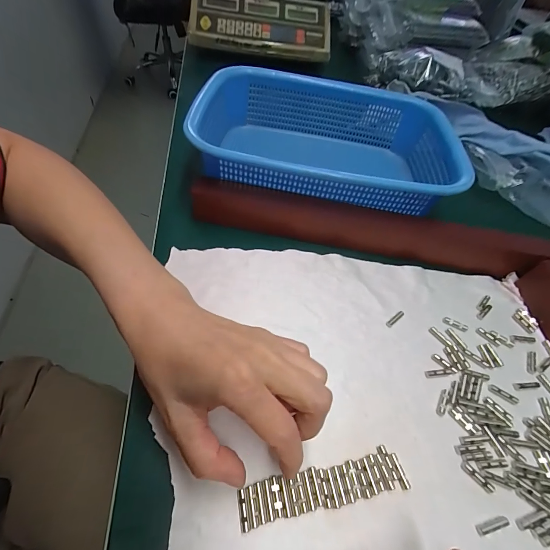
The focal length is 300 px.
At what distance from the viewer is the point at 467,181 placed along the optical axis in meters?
0.282

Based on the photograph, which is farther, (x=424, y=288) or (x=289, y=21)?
(x=289, y=21)

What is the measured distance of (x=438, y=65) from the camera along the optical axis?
461 mm

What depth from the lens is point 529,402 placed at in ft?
0.767

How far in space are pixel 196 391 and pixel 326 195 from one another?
22.0 cm

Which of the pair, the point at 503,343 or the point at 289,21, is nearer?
the point at 503,343

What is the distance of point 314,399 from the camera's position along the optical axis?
0.526ft

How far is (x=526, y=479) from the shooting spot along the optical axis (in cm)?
20.0

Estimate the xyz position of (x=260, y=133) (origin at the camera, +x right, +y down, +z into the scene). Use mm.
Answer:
(-21, -205, 439)

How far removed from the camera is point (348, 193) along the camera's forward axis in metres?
0.294

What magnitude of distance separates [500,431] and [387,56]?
0.565 m

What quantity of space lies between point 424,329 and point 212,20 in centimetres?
62.4

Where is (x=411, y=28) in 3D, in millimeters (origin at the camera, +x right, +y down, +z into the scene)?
(236, -424, 522)

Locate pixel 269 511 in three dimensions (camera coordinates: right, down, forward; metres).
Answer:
(-0.003, 0.136, 0.174)

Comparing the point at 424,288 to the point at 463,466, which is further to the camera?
the point at 424,288

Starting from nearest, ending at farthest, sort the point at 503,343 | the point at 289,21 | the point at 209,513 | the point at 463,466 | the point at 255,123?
1. the point at 209,513
2. the point at 463,466
3. the point at 503,343
4. the point at 255,123
5. the point at 289,21

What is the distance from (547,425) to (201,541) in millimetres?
251

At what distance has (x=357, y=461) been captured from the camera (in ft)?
0.640

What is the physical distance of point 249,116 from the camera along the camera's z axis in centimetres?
42.6

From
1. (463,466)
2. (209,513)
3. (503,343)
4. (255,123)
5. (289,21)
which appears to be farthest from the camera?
(289,21)

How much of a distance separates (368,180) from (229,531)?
10.82 inches

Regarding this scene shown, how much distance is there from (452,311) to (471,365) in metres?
0.051

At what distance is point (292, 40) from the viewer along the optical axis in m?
0.560
